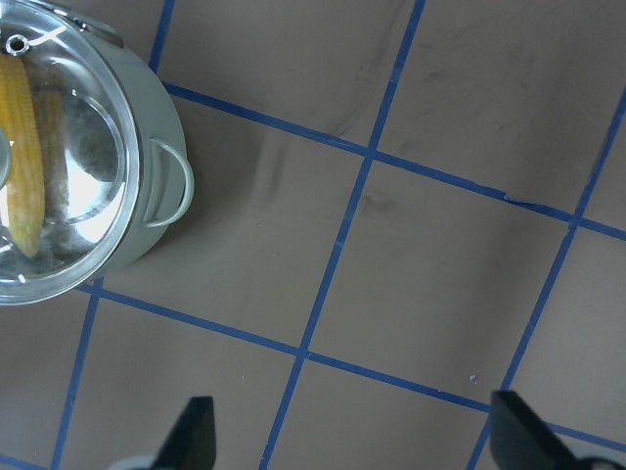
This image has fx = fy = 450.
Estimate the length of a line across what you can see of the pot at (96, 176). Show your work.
Real size ≈ 21.1 cm
Edges: (96, 22), (96, 276)
Size in the image = 276 - 22 = 254 px
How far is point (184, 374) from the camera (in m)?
0.526
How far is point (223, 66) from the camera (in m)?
0.467
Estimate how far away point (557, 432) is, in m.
0.535
